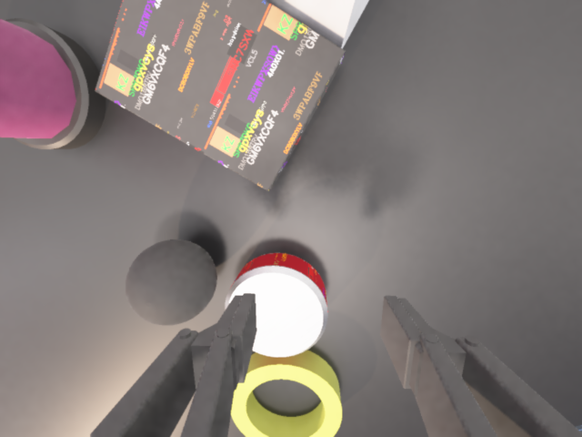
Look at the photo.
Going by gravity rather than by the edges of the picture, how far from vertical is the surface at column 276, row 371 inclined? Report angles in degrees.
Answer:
90°
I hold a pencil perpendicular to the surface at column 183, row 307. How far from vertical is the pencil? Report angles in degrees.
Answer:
38°
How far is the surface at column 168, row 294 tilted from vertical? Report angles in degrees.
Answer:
65°
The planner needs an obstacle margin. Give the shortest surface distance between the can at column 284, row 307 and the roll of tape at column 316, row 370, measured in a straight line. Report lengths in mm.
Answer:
15 millimeters
